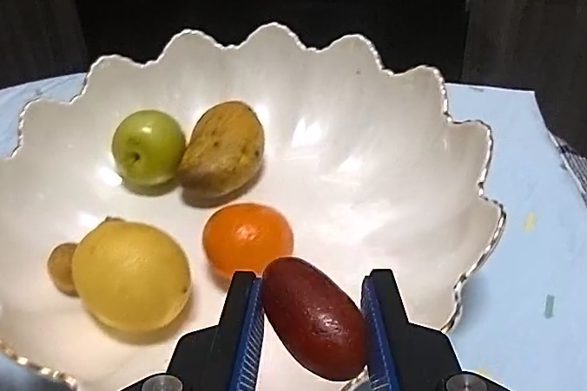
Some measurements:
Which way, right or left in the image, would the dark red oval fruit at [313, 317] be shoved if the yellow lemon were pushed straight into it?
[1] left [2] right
2
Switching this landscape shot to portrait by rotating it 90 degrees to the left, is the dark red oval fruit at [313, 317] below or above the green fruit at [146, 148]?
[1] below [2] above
2
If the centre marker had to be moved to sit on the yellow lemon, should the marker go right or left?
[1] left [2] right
1
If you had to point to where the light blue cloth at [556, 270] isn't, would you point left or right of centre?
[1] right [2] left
2
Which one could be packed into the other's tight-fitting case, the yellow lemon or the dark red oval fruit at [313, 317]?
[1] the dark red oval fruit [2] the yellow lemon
1
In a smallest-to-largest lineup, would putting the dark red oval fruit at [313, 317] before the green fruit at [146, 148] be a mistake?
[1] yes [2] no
2
